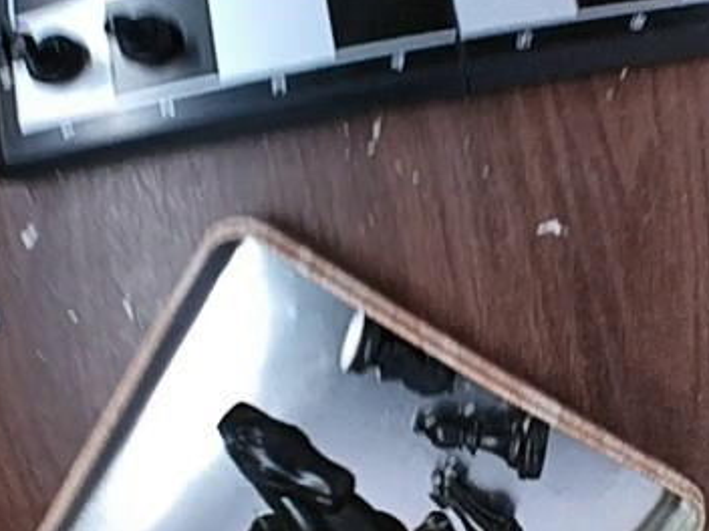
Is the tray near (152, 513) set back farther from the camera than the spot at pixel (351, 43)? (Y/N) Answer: Y
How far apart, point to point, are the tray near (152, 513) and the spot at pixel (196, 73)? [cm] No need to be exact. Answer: roughly 14 cm
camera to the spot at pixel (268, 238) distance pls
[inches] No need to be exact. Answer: roughly 7 in
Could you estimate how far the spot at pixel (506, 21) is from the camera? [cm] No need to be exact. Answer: roughly 16 cm
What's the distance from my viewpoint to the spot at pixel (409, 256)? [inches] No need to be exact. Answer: roughly 7 in
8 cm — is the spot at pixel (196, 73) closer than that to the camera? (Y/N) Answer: N
